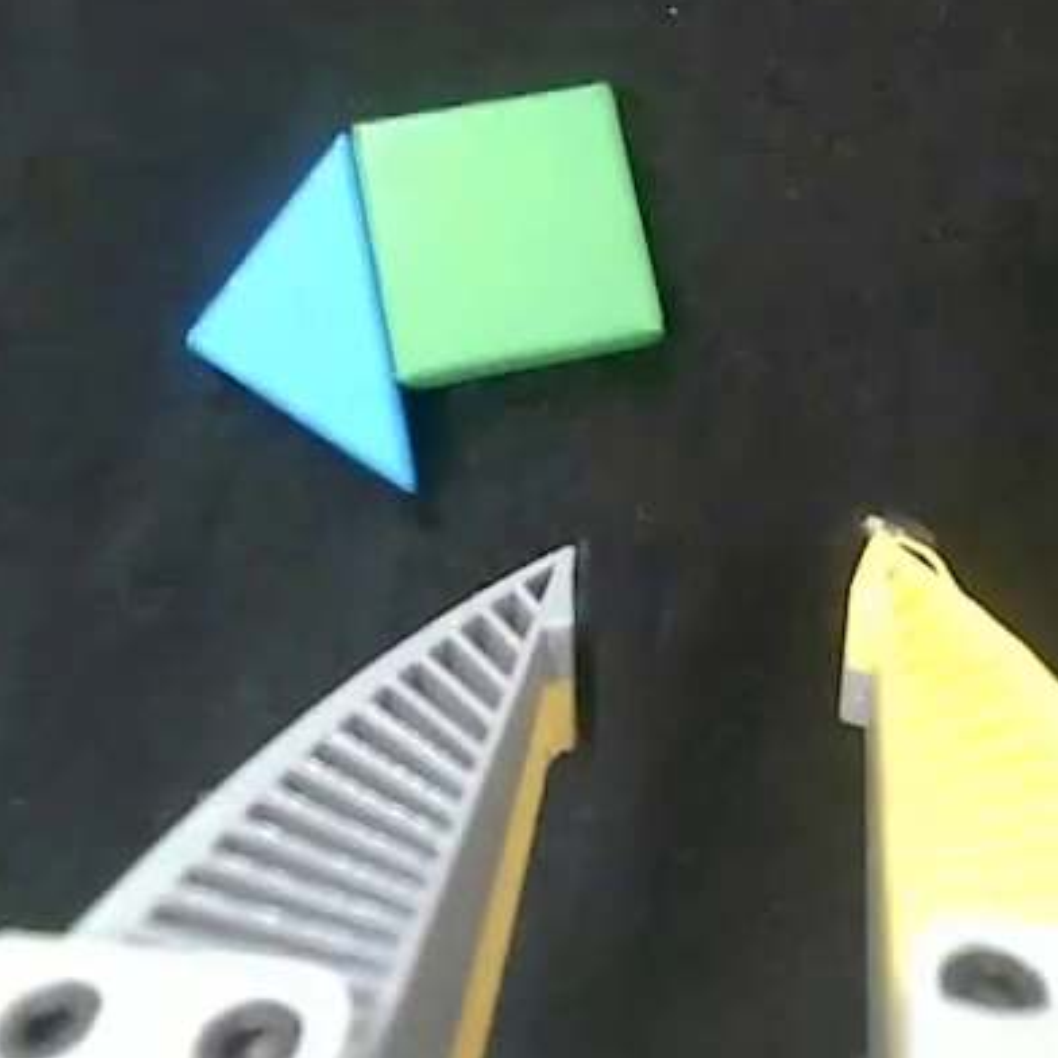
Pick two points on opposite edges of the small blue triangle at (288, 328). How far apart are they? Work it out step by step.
Real size ≈ 2.5 cm
Edges: (186, 349), (382, 310)
Size in pixels = √((382 − 186)² + (349 − 310)²) = 200 px
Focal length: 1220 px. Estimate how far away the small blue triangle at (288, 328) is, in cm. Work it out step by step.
Distance = focal length × real size / size in pixels = 1220 × 2.5 / 200 = 15.2 cm
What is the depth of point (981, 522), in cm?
17.0
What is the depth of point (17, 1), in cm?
16.8
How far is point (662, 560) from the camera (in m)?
0.165
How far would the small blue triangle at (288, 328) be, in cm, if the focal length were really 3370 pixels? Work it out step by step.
Distance = focal length × real size / size in pixels = 3370 × 2.5 / 200 = 42.1 cm
